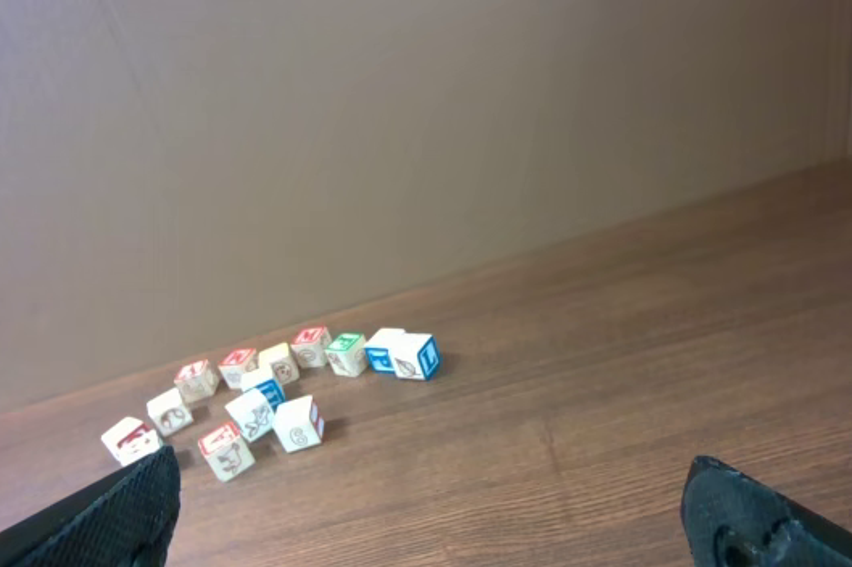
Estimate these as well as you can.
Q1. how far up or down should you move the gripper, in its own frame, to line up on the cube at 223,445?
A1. down 0.210 m

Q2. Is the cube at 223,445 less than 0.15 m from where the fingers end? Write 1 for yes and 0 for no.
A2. 0

